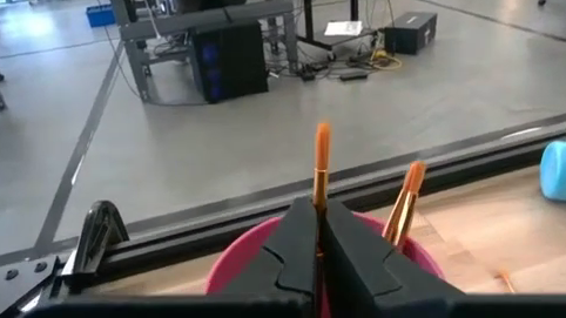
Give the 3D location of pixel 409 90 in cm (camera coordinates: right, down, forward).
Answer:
(81.7, -44.2, 245.3)

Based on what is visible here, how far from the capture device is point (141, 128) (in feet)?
7.807

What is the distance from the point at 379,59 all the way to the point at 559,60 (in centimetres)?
120.9

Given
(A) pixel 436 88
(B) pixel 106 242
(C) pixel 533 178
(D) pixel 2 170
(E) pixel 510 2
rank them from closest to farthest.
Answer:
(B) pixel 106 242 → (C) pixel 533 178 → (D) pixel 2 170 → (A) pixel 436 88 → (E) pixel 510 2

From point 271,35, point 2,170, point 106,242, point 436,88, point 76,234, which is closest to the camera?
point 106,242

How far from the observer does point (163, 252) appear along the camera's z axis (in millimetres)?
302

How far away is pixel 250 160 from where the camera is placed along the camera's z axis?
1972mm

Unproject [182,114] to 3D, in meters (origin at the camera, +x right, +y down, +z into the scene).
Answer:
(-0.662, -0.295, 2.502)

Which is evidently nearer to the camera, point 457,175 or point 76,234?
point 457,175

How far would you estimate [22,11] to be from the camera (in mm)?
5104

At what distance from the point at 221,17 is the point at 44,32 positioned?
143.07 inches

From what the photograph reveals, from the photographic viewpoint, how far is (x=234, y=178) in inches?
73.05

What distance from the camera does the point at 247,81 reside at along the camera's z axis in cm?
259.0

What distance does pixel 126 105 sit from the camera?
2717 millimetres

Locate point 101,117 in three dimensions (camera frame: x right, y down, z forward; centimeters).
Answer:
(-123.5, -28.0, 256.9)

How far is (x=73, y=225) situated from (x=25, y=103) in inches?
71.74

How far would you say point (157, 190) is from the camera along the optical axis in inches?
72.01

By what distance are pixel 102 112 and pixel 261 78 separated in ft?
3.754

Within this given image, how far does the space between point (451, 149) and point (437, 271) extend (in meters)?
1.915

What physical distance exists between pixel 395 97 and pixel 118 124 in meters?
1.790

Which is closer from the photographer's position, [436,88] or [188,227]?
[188,227]

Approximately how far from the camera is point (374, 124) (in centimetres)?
214.9

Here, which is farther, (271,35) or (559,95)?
(271,35)
